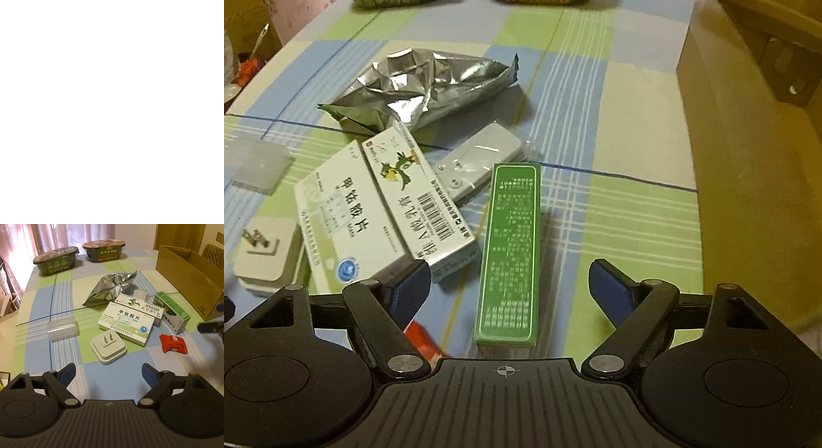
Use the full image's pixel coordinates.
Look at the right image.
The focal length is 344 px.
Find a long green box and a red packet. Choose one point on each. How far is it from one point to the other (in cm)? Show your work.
Long green box: pixel (511, 255), depth ≈ 17.9 cm
Red packet: pixel (420, 338), depth ≈ 19.0 cm
Difference across the image ≈ 7.8 cm
Depth difference = 19.0 − 17.9 = 1.1 cm
Distance = √(difference across the image² + depth difference²) = √(7.8² + 1.1²) = 7.9 cm
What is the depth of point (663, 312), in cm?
7.3
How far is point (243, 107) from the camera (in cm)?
35.9
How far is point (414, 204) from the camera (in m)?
0.217
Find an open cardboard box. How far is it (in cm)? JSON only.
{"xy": [768, 159], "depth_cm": 14.5}
